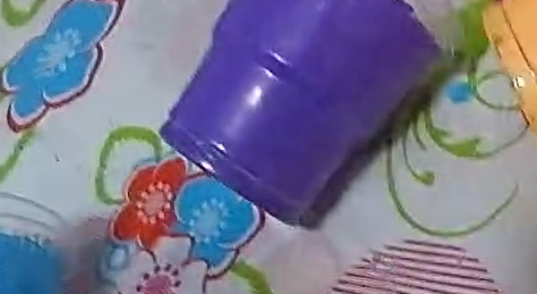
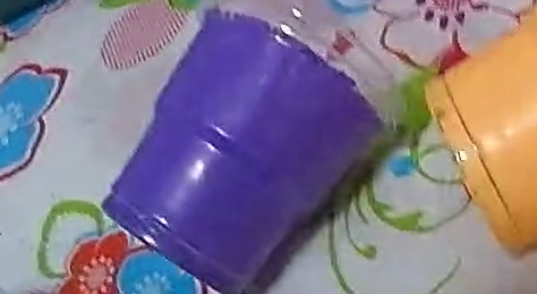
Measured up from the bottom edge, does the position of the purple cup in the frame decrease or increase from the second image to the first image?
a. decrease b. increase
b. increase
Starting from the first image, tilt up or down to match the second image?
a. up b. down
a. up
